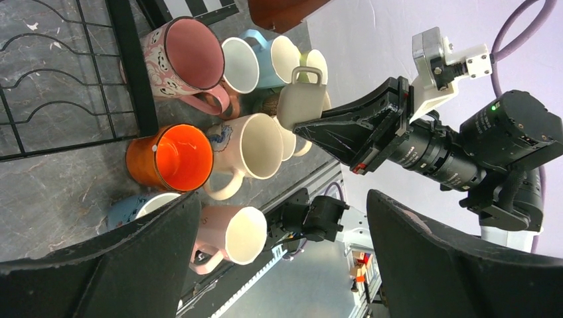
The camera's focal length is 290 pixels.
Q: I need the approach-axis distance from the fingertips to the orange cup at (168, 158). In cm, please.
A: 19.0 cm from the fingertips.
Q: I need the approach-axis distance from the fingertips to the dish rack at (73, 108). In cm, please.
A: 17.9 cm from the fingertips.
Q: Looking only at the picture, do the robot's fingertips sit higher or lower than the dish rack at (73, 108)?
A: The robot's fingertips are lower in the picture.
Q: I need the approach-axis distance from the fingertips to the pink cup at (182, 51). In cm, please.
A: 24.9 cm from the fingertips.
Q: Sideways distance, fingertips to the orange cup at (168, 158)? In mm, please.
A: Close to 169 mm left.
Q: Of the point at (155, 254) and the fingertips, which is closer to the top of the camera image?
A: The fingertips are closer to the top edge than the point at (155, 254).
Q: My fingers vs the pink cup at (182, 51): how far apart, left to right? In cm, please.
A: Should be 12.4 cm left.
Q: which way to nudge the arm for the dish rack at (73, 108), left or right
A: My answer: left.
